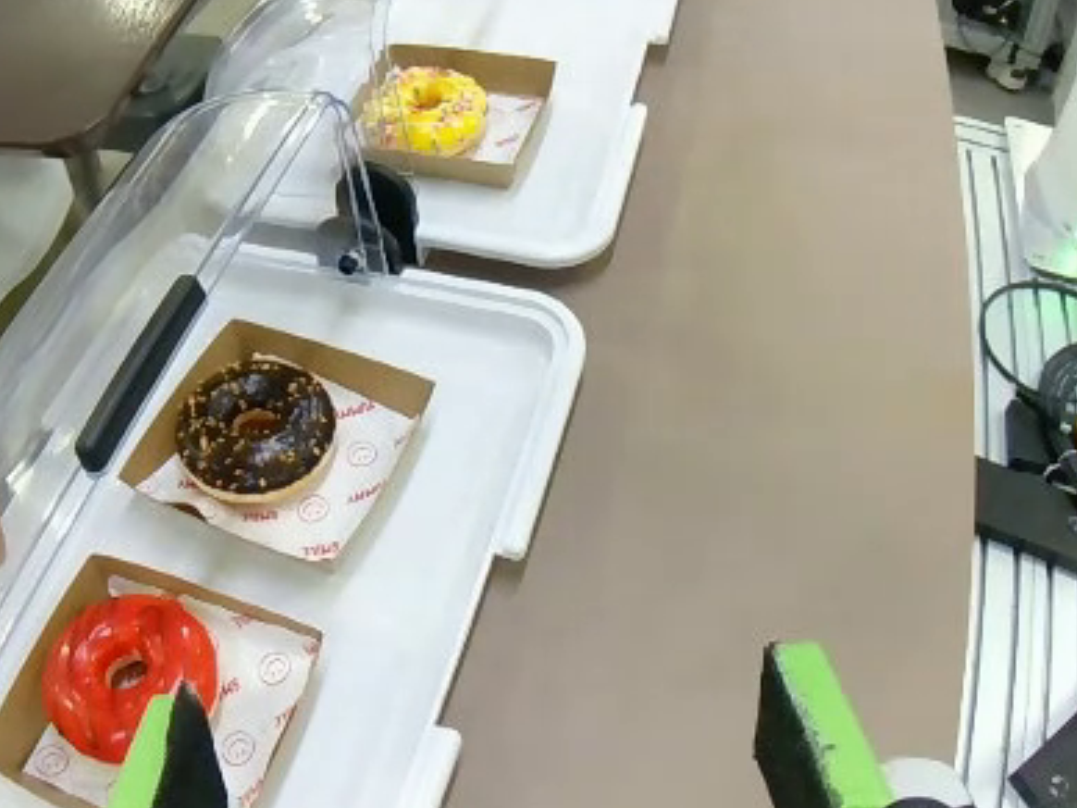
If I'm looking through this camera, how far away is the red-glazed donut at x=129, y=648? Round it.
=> Maybe 49 centimeters.
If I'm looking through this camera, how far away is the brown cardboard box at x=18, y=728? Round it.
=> Maybe 48 centimeters.
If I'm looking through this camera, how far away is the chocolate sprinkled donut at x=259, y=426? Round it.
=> Maybe 57 centimeters.
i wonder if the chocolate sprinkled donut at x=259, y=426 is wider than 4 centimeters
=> Yes
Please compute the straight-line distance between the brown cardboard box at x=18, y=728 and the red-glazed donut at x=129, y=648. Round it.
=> Estimated: 8 centimeters.
